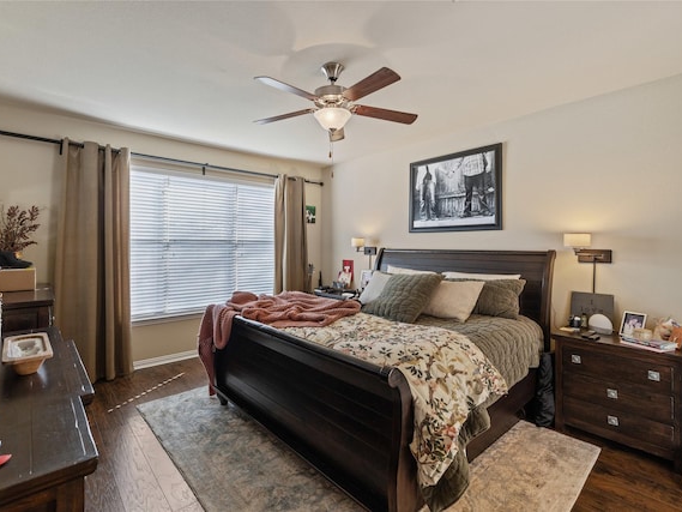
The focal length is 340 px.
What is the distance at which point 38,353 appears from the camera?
136cm

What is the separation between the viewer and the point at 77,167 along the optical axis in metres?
3.28

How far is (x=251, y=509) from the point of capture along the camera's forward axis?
5.84 ft

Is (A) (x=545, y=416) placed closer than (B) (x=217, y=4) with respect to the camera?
No

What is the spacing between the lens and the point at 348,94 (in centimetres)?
207

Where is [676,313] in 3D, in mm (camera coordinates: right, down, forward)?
(2371, 406, 2462)

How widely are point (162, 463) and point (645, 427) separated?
3.11 meters

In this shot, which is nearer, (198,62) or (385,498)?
(385,498)

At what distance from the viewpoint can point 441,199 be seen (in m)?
3.80

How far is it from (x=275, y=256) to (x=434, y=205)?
2.27 metres

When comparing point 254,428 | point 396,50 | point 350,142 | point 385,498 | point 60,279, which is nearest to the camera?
point 385,498

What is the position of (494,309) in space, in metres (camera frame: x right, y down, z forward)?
(1.27, 0.45, 2.87)

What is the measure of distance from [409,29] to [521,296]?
2.36 metres

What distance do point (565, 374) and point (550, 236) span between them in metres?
1.19

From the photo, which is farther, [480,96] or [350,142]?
[350,142]

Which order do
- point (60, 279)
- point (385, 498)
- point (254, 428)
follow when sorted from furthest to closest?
point (60, 279) > point (254, 428) > point (385, 498)

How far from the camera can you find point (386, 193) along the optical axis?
444cm

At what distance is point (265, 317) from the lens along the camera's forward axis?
245cm

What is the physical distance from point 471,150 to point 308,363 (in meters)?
2.79

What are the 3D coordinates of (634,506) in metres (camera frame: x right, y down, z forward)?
(1.58, 1.34, 1.87)

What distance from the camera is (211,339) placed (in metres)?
2.88

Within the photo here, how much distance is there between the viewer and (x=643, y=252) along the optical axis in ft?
8.54

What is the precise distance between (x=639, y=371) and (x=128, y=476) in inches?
129
